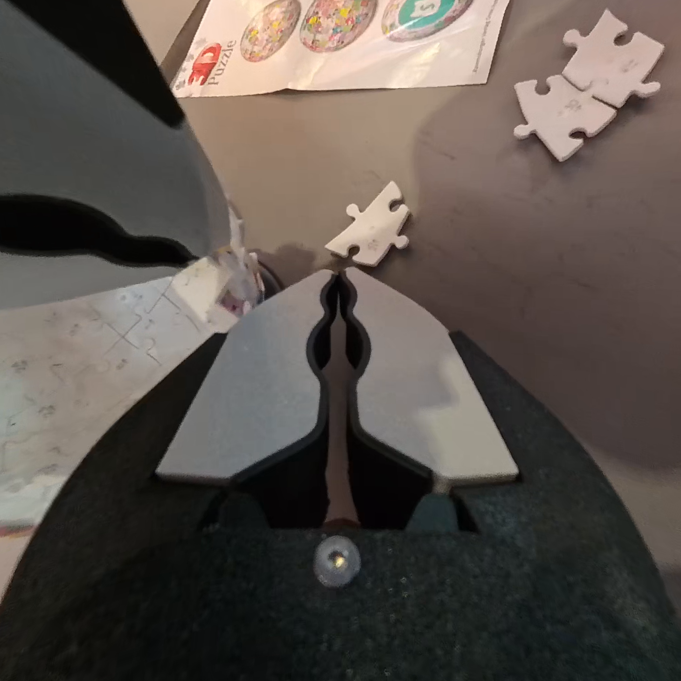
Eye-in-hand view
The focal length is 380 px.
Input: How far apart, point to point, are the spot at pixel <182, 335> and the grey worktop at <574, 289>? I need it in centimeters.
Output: 16.7 cm
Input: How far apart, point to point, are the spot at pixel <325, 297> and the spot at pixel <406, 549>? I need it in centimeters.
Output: 7.1 cm
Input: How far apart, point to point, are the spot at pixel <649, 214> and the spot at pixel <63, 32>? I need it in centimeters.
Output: 15.3 cm
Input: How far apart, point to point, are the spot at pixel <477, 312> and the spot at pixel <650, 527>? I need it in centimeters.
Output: 7.5 cm
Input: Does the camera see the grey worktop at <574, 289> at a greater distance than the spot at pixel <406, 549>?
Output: Yes
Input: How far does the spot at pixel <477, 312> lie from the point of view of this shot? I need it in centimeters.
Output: 13.6 cm
